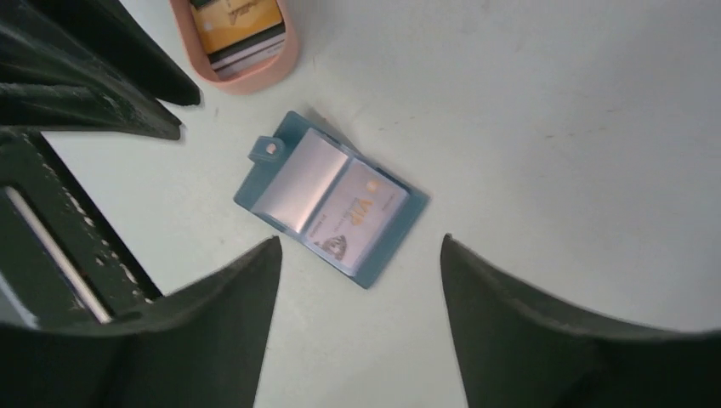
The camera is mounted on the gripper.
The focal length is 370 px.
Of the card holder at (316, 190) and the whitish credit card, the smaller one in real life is the whitish credit card.
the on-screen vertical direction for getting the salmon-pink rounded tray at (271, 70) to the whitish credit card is down
